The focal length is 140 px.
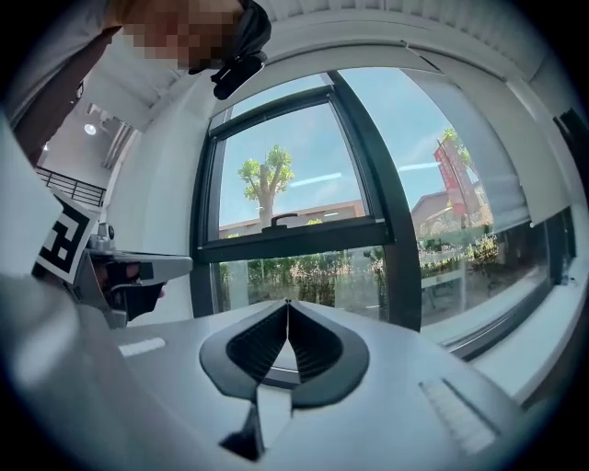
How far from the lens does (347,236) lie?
1.591ft

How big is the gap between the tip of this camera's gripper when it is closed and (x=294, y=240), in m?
0.441

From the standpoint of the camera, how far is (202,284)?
2.197ft

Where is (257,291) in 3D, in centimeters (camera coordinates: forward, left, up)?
(66.8, 17.1, -29.8)

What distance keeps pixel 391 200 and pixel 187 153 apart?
1.070 meters

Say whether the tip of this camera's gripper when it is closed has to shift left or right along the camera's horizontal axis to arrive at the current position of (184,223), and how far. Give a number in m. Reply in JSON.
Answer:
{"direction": "left", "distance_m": 0.564}

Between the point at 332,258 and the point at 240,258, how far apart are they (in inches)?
16.29

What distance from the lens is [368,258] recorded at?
1.709 ft

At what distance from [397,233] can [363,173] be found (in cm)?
25.8

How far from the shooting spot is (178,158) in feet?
1.964

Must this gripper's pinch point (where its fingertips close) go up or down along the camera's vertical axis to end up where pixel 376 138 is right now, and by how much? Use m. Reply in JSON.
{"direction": "up", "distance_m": 0.431}

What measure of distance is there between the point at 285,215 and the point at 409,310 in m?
0.594

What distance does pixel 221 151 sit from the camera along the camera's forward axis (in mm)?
797

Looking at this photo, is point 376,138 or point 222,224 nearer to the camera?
point 376,138

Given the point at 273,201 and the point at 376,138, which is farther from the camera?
the point at 273,201

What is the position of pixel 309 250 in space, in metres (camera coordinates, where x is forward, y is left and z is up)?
(0.529, -0.073, -0.069)

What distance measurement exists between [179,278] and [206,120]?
1.110 metres

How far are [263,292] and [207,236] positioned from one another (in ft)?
1.400

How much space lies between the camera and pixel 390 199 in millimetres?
407

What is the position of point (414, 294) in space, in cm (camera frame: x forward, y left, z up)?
(33.5, -39.6, -19.9)

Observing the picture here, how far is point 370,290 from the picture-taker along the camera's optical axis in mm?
503

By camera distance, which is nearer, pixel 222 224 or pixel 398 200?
pixel 398 200

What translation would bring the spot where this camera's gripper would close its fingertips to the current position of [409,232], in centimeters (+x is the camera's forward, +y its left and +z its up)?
(26.4, -39.6, 5.5)

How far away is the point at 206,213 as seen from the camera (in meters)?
0.717

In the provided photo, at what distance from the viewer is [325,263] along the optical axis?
57.8 cm
